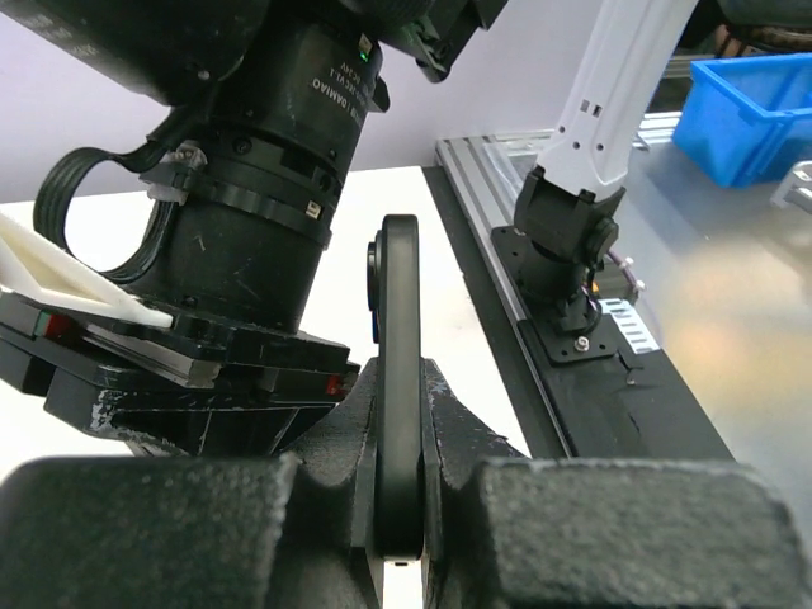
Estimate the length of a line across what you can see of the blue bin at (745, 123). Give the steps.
Real size ≈ 17.7 cm
Opposite edges: (742, 58), (742, 185)
Size in pixels = 185 - 58 = 127 px
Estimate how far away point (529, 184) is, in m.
0.434
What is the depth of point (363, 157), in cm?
72.1
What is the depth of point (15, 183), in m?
0.634
